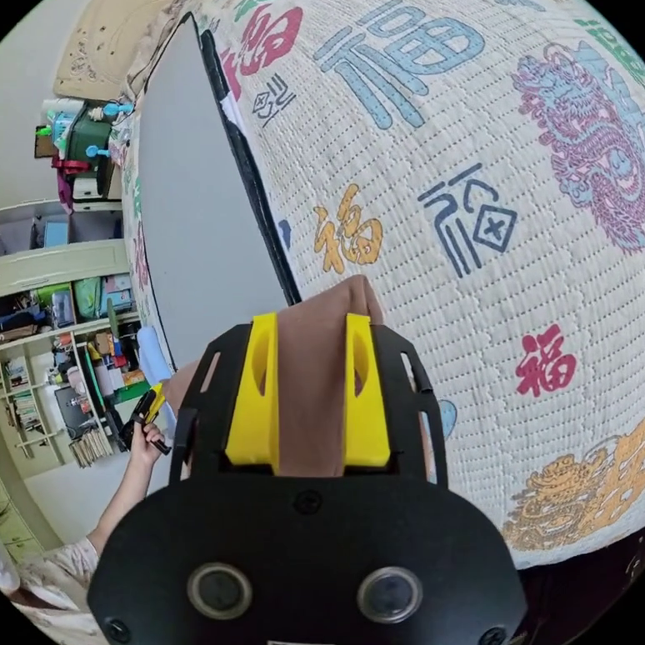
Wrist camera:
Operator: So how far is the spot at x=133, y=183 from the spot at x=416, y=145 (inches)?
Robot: Best guess: 50.6 inches.
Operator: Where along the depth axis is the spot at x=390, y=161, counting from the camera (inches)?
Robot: Maybe 8.0 inches.
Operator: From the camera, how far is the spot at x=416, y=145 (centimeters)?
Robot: The depth is 18.4 centimeters.
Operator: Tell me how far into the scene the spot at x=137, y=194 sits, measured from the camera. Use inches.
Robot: That's 29.2 inches.
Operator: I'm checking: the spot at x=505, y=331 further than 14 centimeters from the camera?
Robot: Yep.
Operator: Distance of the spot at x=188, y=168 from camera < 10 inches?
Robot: Nope.
